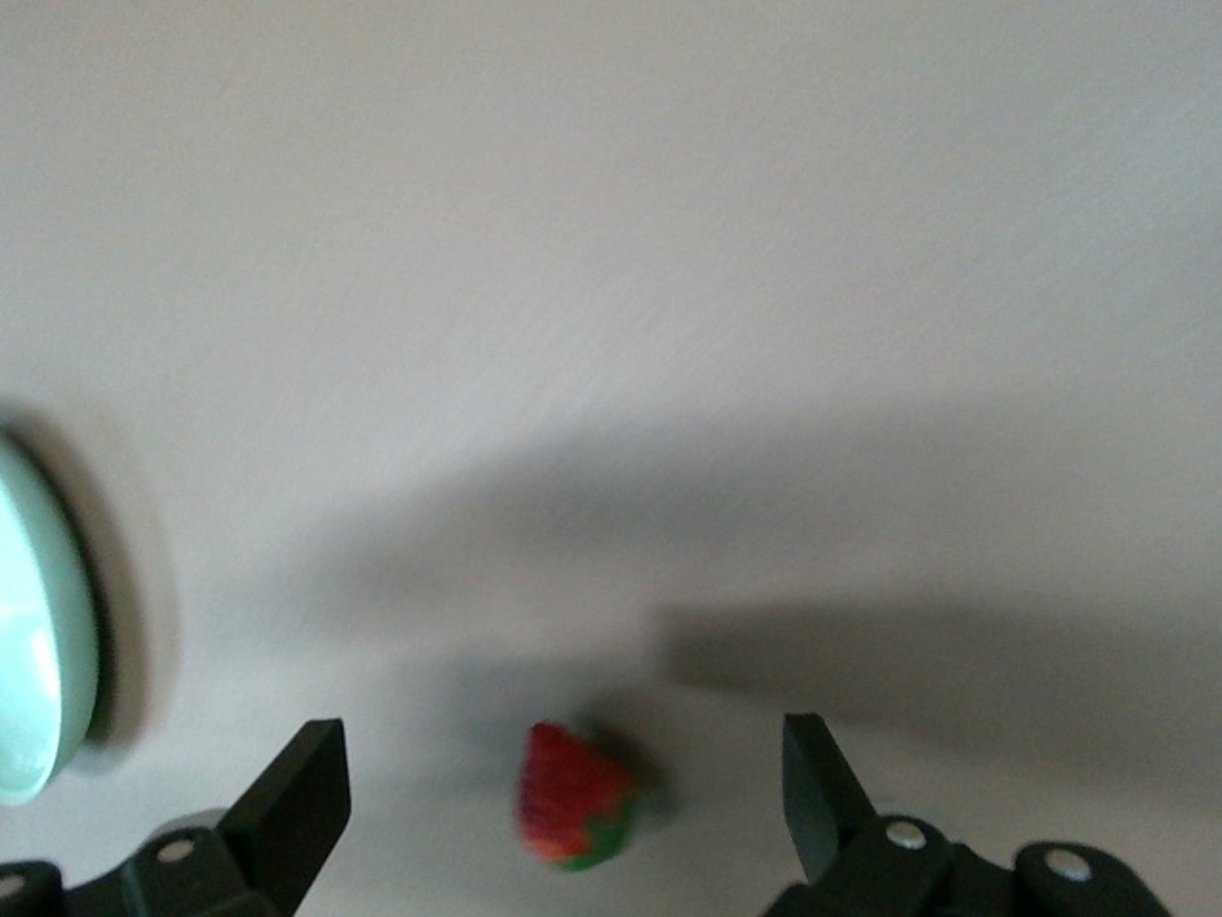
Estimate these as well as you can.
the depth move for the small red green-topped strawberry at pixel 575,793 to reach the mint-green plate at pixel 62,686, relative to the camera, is farther
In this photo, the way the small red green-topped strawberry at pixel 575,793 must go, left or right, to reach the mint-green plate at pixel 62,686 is left.
